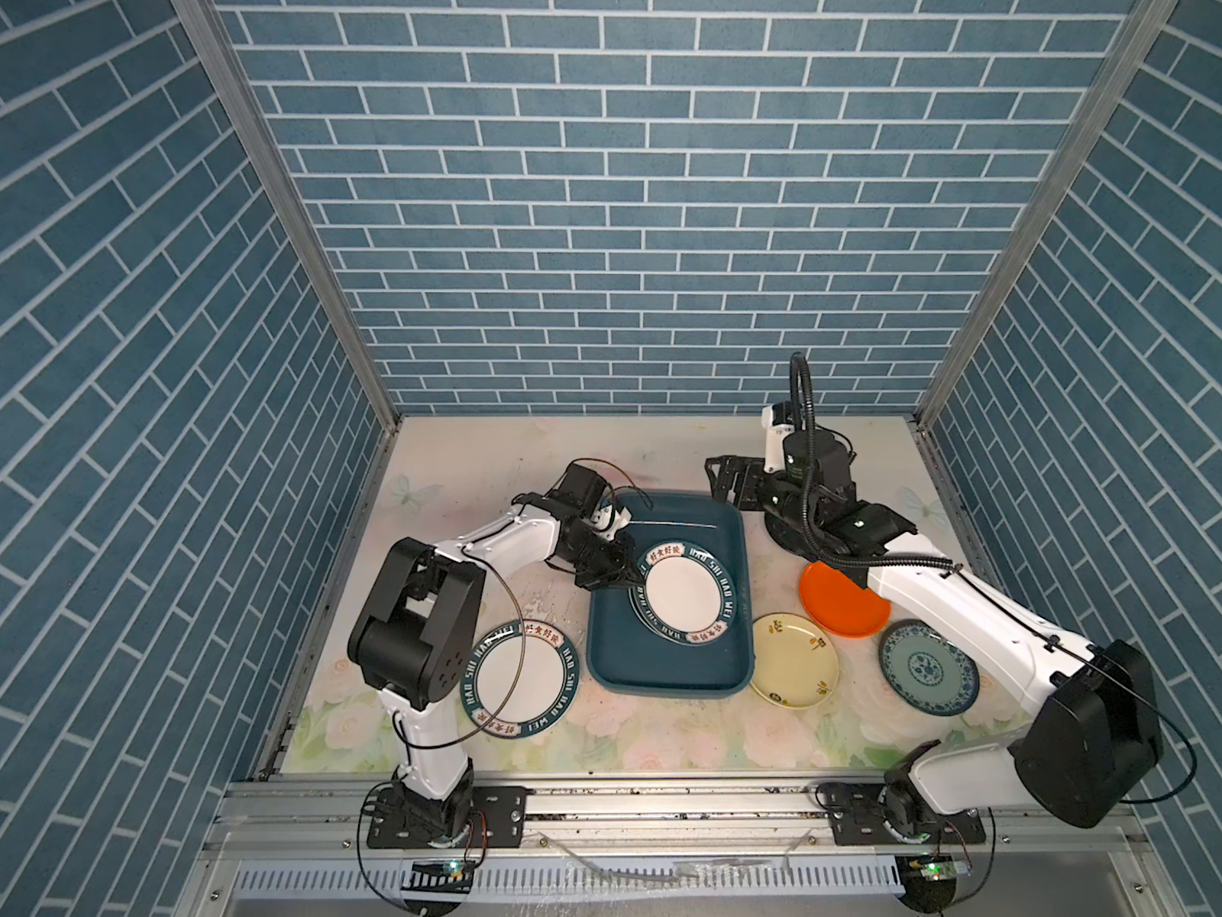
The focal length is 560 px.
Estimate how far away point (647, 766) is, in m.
0.797
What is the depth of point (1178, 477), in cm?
68.8
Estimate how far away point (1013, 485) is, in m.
0.998
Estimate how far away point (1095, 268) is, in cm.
82.2
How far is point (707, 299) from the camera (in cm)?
105.8
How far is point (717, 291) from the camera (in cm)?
104.4
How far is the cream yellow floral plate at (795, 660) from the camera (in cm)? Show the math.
Opposite edges: (795, 611), (795, 710)
Physical span ≈ 15.5 cm
Apparent span = 710 − 611 = 99 px
Distance from the camera = focal length × physical span / apparent span = 560 × 15.5 / 99 = 87.7 cm
